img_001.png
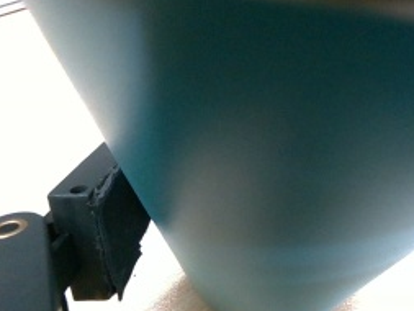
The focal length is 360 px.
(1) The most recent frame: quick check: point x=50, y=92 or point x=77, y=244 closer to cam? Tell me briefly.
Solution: Going with point x=77, y=244.
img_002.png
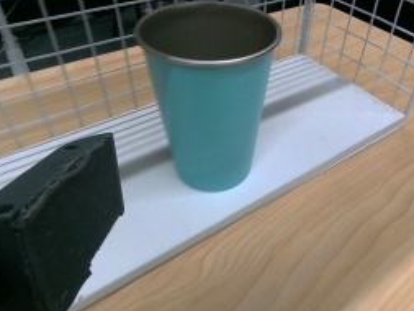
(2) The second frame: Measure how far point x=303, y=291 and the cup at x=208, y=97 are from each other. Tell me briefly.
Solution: ~0.14 m
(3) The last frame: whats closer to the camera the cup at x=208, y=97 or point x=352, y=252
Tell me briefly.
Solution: The cup at x=208, y=97 is nearer the lens.
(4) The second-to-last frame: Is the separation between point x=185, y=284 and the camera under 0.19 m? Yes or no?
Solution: Yes.
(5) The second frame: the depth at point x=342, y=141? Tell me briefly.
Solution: About 0.31 m from the camera.
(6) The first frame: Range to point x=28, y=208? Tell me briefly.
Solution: The camera is 0.14 m from point x=28, y=208.
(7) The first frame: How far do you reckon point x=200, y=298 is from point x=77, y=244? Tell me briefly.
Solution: Close to 0.05 m.
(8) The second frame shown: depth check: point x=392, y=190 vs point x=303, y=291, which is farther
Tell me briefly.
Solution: Point x=392, y=190 sits farther back.
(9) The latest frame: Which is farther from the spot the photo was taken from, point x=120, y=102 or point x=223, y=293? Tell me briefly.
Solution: Point x=120, y=102.
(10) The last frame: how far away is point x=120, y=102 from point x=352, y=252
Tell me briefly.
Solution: About 0.27 m, straight-line.
